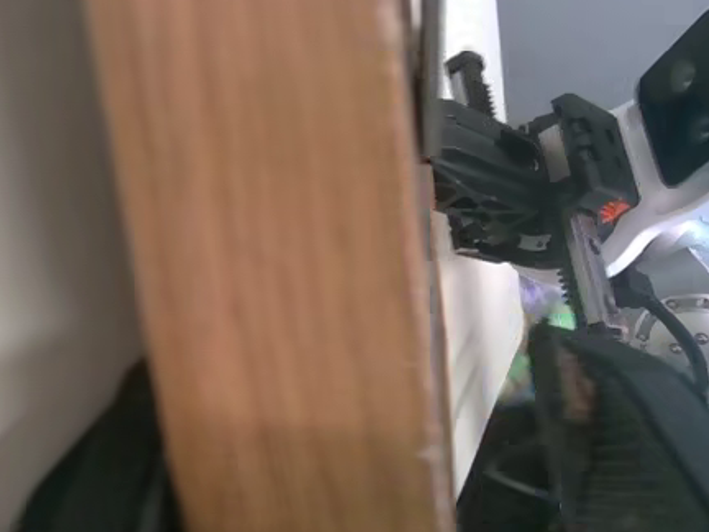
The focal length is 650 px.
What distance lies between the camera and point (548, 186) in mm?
223

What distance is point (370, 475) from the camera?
6.4cm

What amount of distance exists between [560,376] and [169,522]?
0.174ft

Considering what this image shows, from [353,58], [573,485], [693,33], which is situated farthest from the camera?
[693,33]

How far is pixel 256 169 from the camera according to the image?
0.062 meters

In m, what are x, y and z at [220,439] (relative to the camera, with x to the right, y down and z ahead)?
(-0.014, 0.018, 0.064)

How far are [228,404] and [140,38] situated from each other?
0.120 feet

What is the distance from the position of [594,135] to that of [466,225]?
0.170ft

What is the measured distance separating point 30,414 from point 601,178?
18.5cm

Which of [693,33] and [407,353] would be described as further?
[693,33]

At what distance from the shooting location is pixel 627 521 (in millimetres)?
72

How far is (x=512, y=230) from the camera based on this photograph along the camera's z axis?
23.2 cm

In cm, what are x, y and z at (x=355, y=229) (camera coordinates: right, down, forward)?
(0.0, -0.3, 6.2)

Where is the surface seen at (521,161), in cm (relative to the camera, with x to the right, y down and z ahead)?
(5.4, -3.4, 21.6)

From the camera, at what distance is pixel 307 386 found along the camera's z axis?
0.063m

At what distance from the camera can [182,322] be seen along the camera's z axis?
64 mm

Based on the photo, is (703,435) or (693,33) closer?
(703,435)

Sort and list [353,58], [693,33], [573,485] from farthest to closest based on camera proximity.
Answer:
[693,33] → [573,485] → [353,58]

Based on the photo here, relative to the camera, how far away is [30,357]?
7.5cm

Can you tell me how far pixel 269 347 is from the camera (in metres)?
0.063

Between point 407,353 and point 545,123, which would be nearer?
point 407,353

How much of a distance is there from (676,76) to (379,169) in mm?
185
